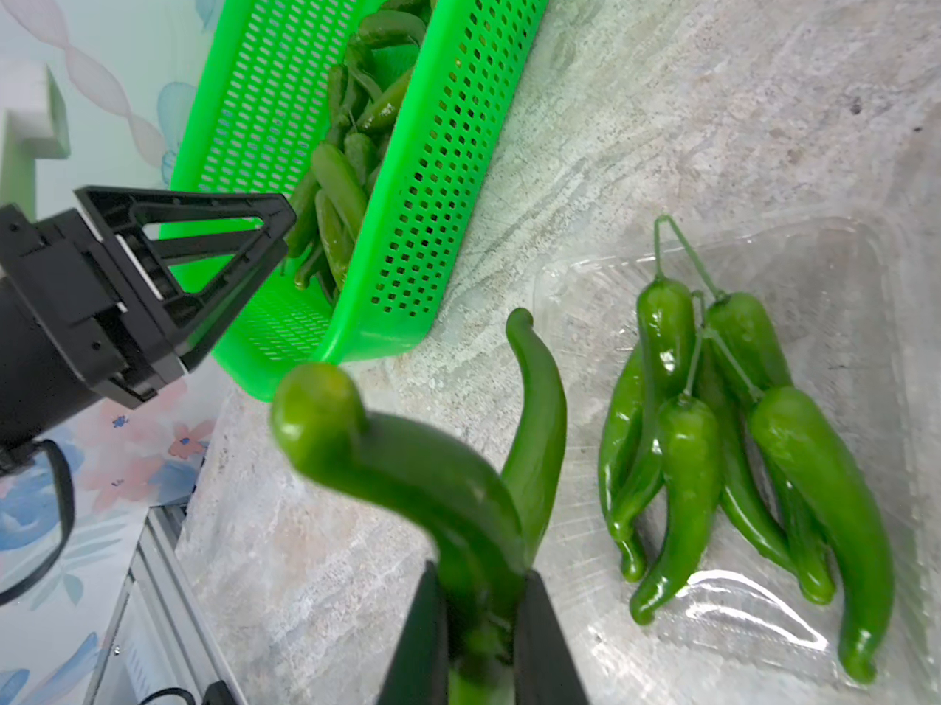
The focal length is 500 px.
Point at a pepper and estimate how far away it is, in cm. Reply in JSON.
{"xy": [793, 431], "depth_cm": 15.8}
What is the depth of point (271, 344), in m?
0.312
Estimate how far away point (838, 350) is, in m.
0.198
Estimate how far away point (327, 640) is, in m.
0.339
